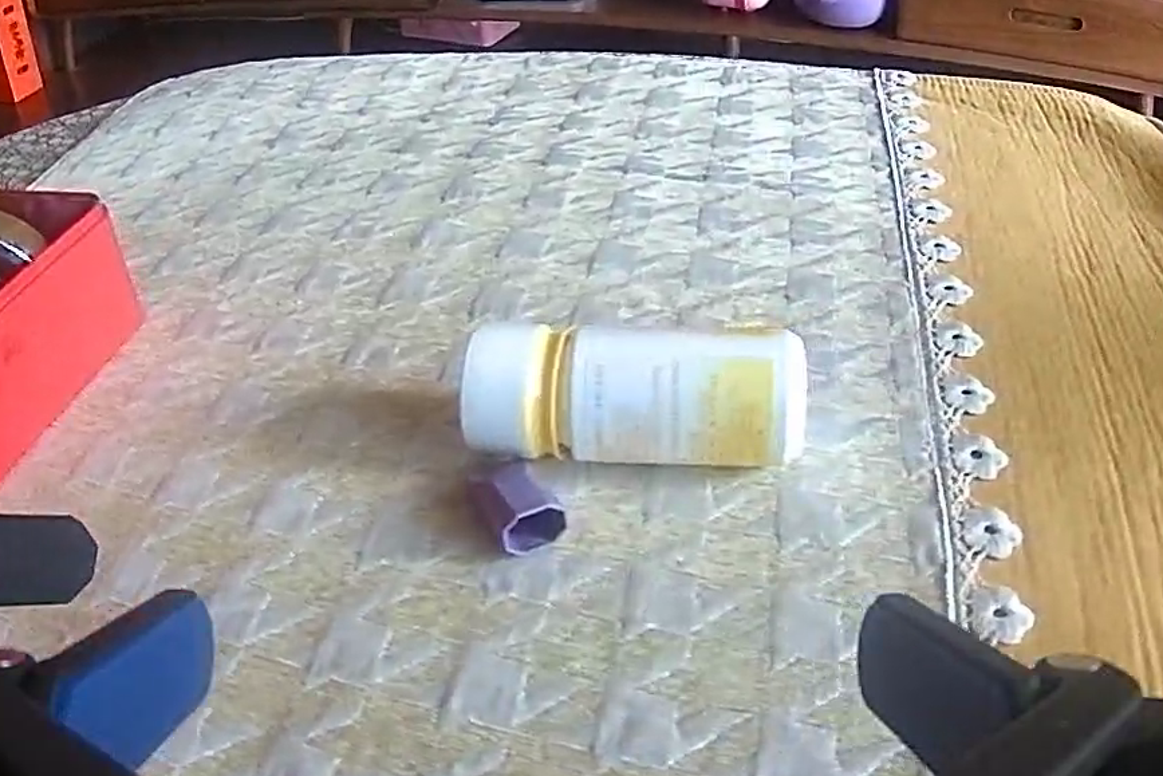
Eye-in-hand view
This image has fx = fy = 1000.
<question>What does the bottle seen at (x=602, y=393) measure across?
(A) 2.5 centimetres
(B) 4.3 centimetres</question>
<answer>B</answer>
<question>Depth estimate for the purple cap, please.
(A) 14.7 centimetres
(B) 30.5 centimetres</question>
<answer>B</answer>
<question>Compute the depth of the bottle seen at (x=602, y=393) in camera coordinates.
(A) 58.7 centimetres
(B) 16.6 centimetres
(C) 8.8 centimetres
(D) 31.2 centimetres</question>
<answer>D</answer>
